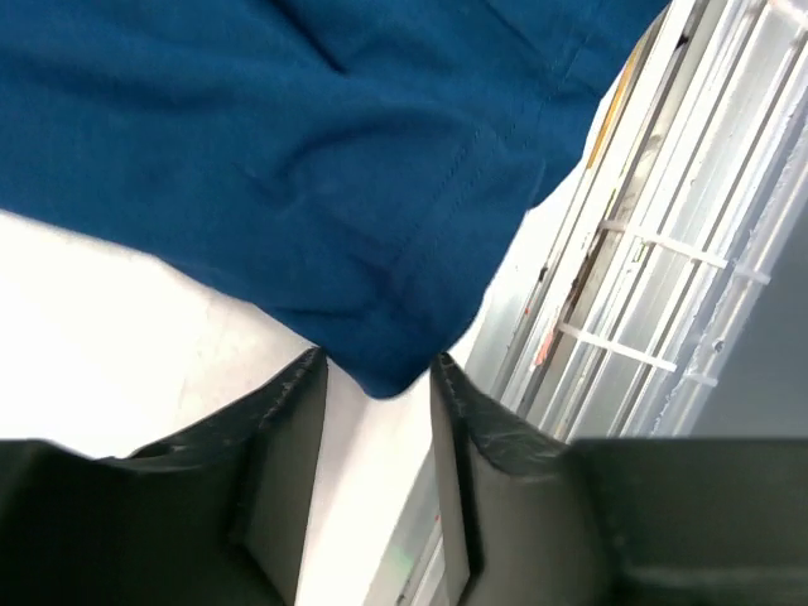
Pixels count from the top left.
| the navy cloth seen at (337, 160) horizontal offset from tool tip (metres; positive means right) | -0.01 |
